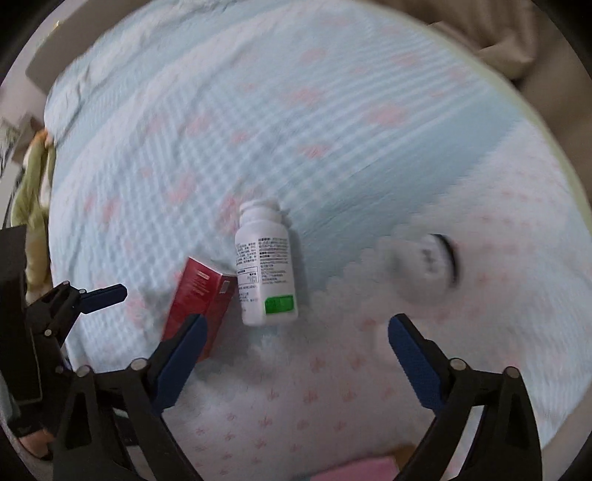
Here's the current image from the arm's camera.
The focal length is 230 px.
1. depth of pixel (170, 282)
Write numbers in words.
Two hundred nineteen millimetres
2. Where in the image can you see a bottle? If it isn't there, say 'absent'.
(265, 266)
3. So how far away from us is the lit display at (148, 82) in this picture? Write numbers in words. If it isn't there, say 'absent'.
absent
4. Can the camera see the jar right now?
Yes
